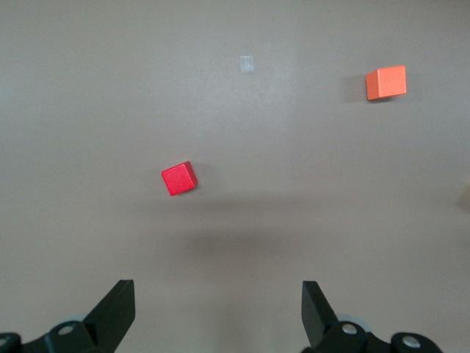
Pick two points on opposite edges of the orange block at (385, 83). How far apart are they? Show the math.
Physical size ≈ 5.3 cm
Edge pixels: (383, 67), (388, 97)
Size in the image = √((388 - 383)² + (97 - 67)²) = 30 px
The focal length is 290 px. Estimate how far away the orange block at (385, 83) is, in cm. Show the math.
Distance = focal length × physical size / size in the image = 290 × 5.3 / 30 = 51.2 cm
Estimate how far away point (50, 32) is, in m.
0.53
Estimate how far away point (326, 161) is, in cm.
56.6
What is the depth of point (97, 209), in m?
0.58
